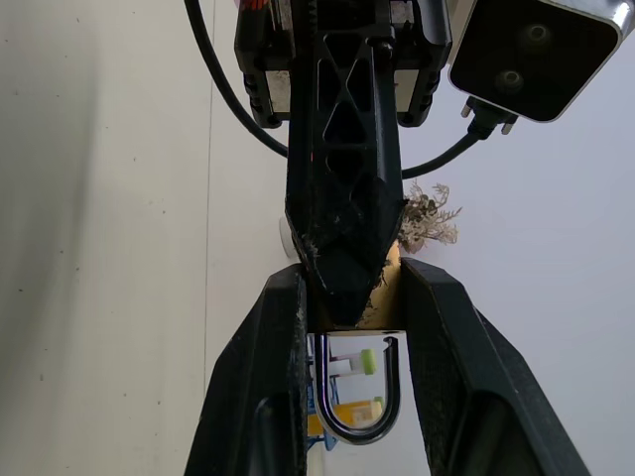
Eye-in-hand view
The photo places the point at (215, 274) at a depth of 37.2 centimeters.
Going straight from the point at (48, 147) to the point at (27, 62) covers 4.4 centimeters.
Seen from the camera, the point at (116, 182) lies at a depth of 25.4 centimeters.
